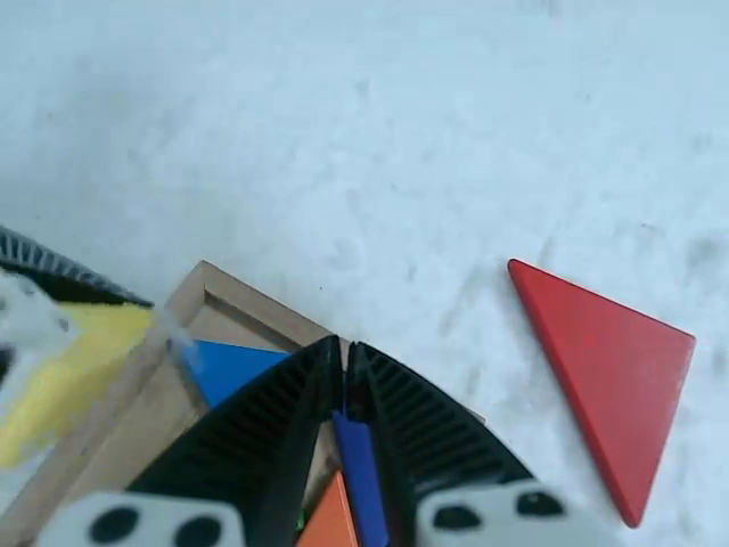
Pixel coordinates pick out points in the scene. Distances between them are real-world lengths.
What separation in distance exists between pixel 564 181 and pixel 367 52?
114 mm

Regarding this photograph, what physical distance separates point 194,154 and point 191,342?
89mm

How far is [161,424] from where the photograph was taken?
0.613 ft

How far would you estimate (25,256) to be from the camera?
13.2 cm

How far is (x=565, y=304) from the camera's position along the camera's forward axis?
0.634 ft

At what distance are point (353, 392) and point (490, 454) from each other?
0.04 metres

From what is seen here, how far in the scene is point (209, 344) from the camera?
0.19 meters

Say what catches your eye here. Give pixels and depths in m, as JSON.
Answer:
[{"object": "counter", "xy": [343, 114], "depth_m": 0.239}, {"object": "red triangle", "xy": [598, 359], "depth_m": 0.185}]

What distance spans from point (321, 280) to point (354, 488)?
7.9 cm

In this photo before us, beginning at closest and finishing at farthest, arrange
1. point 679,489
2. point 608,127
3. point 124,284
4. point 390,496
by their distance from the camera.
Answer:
point 390,496, point 679,489, point 124,284, point 608,127

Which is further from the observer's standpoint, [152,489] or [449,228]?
[449,228]

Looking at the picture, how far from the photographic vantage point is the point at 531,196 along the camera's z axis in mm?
221

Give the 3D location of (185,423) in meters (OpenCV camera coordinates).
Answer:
(-0.069, 0.054, 0.187)

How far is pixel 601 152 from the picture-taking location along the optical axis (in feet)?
0.75

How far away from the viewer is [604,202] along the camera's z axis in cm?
21.9

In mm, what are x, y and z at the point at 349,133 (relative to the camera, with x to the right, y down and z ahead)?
(-12, -64, 235)

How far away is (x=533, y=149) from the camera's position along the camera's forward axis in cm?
23.0

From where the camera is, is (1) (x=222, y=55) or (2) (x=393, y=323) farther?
(1) (x=222, y=55)
